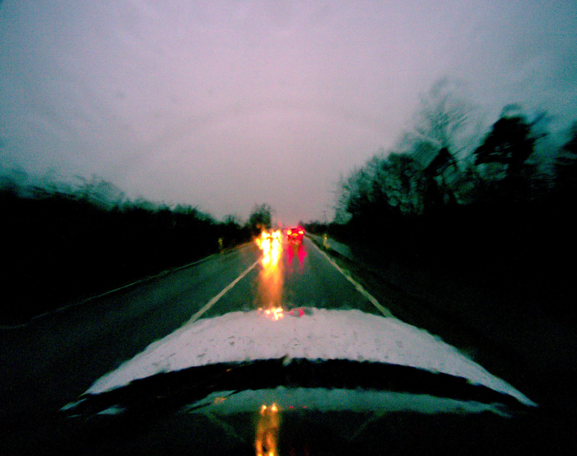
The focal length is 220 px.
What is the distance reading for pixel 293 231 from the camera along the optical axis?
2097 cm

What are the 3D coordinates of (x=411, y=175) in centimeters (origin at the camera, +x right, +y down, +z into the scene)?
(935, -395, 1691)

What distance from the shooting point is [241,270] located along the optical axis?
7.64 metres

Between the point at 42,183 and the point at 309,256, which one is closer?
the point at 309,256

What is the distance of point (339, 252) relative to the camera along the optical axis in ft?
46.1

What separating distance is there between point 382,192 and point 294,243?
1096 centimetres

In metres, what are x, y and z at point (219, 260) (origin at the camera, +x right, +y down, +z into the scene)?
(-5.83, 2.68, 17.30)

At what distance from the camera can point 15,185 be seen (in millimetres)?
14687

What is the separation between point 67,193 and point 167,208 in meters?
18.3

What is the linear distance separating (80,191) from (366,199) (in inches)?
1107

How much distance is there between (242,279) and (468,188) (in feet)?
53.7

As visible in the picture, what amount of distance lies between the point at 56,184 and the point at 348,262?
24465 mm

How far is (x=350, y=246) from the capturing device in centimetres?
1934

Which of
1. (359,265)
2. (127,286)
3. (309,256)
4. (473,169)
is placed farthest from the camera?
(473,169)

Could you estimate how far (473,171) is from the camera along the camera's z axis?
1546cm

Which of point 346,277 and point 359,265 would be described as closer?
point 346,277

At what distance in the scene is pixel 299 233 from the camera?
69.0ft

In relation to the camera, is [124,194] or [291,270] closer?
[291,270]

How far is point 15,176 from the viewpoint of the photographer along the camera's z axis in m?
17.4

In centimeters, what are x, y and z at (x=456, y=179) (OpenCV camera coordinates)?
(1325, -375, 1750)

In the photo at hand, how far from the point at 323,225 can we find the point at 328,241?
111 ft

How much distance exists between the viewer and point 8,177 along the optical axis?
1596 centimetres

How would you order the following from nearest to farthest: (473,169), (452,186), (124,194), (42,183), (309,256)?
(309,256) < (473,169) < (452,186) < (42,183) < (124,194)
